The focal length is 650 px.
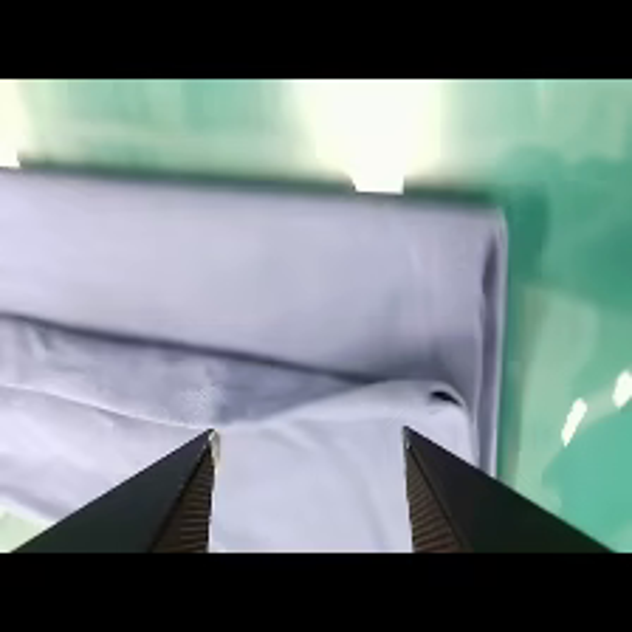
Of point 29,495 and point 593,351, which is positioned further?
point 29,495

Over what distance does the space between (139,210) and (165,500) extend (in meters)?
0.184

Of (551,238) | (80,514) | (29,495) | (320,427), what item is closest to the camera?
(80,514)

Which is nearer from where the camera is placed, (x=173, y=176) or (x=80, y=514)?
(x=80, y=514)

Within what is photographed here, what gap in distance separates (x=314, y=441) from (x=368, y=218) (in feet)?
0.359

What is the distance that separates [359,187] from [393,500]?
0.463 feet

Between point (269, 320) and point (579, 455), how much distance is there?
133mm

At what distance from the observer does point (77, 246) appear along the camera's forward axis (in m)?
0.307

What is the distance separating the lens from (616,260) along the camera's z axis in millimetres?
207

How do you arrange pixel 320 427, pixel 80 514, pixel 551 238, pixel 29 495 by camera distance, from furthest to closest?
1. pixel 29 495
2. pixel 320 427
3. pixel 551 238
4. pixel 80 514

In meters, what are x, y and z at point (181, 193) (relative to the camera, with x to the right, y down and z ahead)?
(-0.039, -0.066, 0.271)

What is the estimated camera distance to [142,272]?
29.6cm

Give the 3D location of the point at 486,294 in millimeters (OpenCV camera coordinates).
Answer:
(76, -20, 231)

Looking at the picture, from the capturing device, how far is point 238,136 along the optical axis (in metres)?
0.249

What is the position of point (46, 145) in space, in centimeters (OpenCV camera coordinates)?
(-10.4, -9.4, 29.6)

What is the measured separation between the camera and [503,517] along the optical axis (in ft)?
0.382

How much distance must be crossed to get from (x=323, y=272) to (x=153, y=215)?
0.080 m

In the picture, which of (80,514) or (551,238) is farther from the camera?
(551,238)

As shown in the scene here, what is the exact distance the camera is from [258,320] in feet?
0.923

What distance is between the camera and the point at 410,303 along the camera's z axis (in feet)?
0.806

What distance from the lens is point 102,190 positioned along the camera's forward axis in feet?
0.941

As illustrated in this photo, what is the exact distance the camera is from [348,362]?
27.1cm

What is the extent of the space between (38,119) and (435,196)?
183mm
